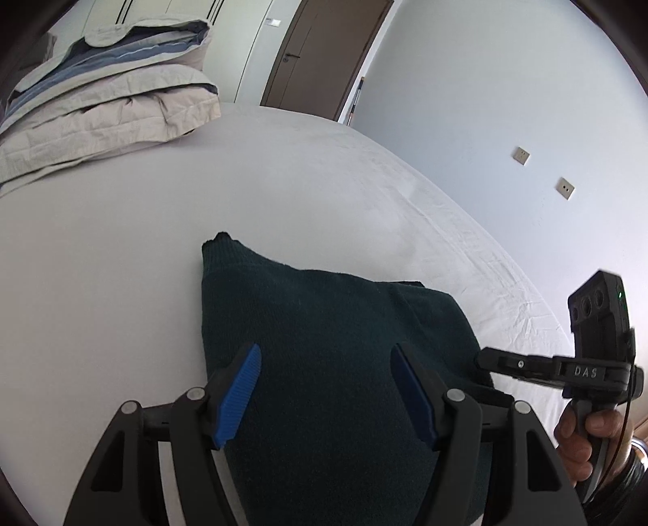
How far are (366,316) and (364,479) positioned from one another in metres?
0.126

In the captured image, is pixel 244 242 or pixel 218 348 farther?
pixel 244 242

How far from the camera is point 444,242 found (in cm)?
44.3

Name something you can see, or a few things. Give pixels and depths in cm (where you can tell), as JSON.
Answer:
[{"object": "white bed sheet", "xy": [283, 194], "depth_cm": 36.0}, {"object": "brown door", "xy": [320, 52]}, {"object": "dark green knitted garment", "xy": [324, 344], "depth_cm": 15.8}]

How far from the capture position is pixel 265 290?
17.5cm

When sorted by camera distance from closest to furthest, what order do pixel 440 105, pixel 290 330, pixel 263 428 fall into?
pixel 263 428 < pixel 290 330 < pixel 440 105

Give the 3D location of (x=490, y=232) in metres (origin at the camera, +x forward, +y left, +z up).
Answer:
(1.162, -0.944, 0.262)

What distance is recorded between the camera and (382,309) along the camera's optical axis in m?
0.214

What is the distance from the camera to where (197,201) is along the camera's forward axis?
0.282 meters

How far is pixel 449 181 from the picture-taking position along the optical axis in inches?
53.55

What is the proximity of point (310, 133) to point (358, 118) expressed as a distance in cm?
178.7

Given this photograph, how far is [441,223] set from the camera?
0.506 meters

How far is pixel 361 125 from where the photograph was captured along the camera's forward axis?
206.4 centimetres

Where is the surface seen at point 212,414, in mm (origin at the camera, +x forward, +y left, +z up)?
(64, 36, -43)

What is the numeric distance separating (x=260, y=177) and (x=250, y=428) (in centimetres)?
37.5

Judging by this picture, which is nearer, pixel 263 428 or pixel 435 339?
pixel 263 428

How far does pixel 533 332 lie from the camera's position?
0.330 m

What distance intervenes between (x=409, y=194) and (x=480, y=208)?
0.959 m
